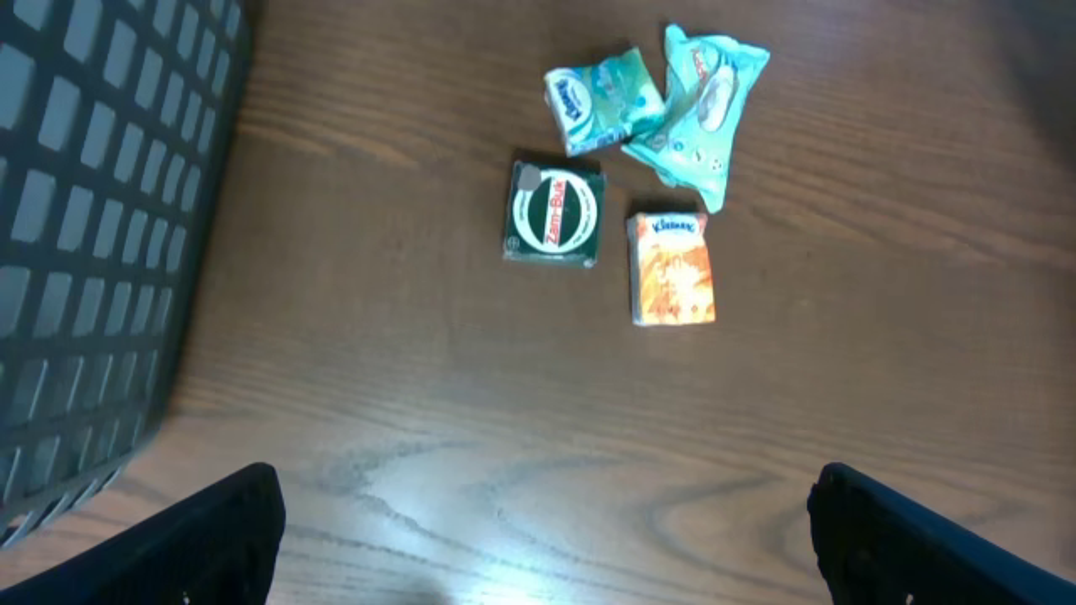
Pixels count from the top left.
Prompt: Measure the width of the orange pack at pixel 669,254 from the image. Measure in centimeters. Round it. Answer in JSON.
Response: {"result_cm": 5}

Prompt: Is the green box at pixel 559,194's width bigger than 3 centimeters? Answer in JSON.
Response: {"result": true}

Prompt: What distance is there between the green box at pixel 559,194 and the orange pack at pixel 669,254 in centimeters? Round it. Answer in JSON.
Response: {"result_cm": 8}

